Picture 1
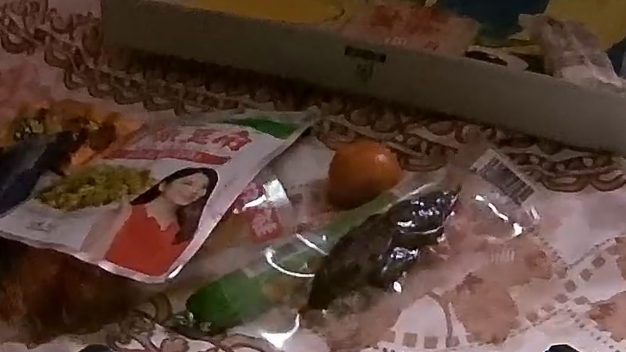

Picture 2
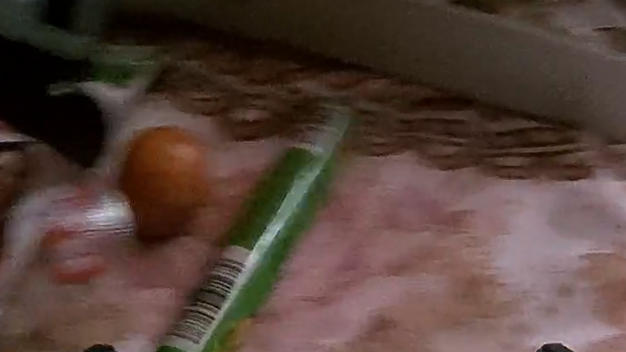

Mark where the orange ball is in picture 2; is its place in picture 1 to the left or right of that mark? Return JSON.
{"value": "right"}
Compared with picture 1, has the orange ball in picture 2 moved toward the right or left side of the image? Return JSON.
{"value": "left"}
